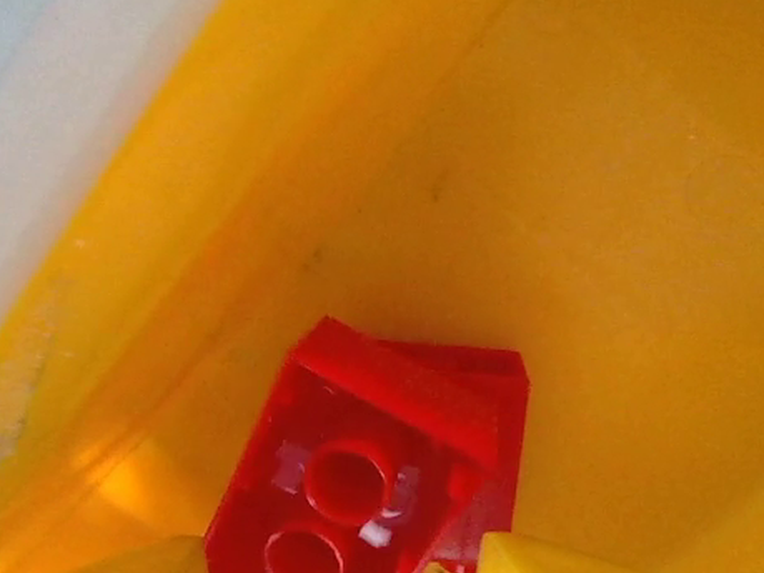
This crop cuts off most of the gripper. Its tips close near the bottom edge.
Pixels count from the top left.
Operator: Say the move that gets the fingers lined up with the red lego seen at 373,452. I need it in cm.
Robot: Right 0.4 centimeters / up 1.6 centimeters.
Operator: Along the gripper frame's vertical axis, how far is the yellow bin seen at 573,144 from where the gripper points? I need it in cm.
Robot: Up 5.0 centimeters.
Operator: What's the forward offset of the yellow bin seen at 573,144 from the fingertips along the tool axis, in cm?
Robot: 4.9 centimeters.
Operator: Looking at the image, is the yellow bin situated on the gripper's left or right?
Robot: Right.
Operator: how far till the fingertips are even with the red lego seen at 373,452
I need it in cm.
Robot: 0.6 centimeters.
